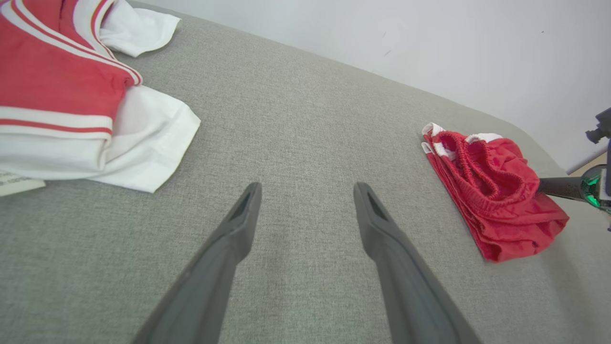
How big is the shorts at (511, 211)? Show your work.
Physical span ≈ 13.1 cm
Endpoints: (469, 136), (535, 254)
Span in pixels = √((535 - 469)² + (254 - 136)²) = 135 px
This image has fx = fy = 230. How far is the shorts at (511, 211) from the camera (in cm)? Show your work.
Depth = focal length · physical span / span in pixels = 230 · 13.1 / 135 = 22.3 cm
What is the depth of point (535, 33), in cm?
55.1
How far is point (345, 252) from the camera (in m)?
0.167
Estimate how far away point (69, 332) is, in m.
0.102
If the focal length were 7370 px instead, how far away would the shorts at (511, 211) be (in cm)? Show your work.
Depth = focal length · physical span / span in pixels = 7370 · 13.1 / 135 = 715.2 cm
